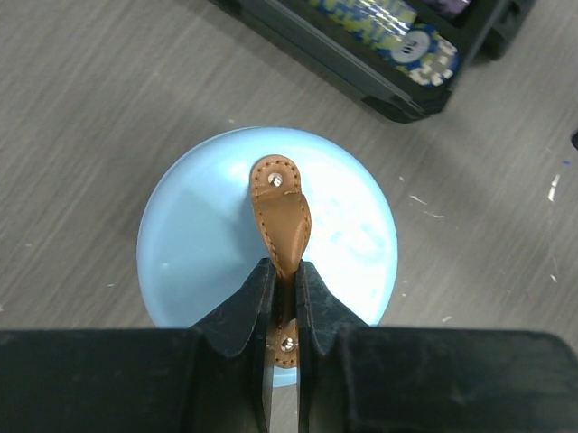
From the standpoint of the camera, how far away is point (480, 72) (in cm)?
35.5

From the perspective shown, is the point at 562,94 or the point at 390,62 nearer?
the point at 390,62

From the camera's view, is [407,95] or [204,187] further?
[407,95]

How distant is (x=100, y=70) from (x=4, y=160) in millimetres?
92

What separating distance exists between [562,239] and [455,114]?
0.171m

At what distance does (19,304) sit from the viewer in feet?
0.912

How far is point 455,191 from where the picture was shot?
354mm

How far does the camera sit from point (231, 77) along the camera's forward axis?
30.5cm

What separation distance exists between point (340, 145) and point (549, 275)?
9.90 inches

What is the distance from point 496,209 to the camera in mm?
365

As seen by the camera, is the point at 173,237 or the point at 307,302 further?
the point at 173,237

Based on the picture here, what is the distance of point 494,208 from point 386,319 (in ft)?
0.481

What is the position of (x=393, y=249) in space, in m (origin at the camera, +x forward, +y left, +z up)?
(0.165, -0.044, -0.014)

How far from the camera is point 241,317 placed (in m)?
0.087

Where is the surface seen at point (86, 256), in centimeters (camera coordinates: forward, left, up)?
(28.7, 15.0, -3.0)

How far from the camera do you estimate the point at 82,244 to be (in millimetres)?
286

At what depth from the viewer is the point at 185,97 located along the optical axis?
0.977ft

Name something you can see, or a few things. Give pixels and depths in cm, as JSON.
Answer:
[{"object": "light-blue cylindrical lunch box", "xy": [205, 225], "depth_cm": 14.6}]
